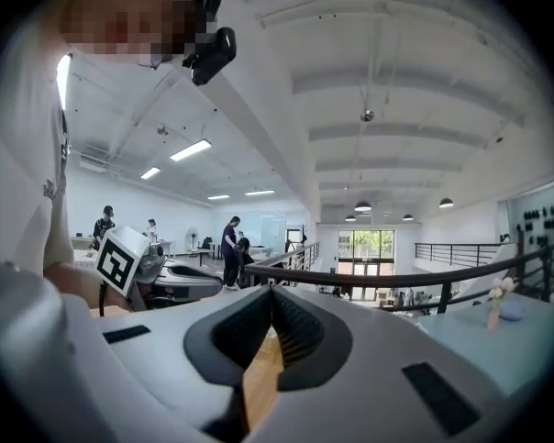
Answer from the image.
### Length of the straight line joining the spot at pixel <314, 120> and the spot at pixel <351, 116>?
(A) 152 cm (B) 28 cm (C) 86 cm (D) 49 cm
C

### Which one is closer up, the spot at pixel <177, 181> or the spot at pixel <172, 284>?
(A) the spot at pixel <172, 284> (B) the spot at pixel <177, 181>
A

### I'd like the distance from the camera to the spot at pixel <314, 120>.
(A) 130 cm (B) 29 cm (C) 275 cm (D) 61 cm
C

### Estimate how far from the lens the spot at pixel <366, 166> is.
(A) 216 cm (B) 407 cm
B

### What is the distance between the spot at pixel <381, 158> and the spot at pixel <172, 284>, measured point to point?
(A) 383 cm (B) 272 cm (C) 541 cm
C

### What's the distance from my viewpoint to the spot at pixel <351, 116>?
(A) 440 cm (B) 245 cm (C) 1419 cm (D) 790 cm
B

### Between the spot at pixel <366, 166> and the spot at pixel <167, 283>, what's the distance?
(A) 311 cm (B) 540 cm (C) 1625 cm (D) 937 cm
B

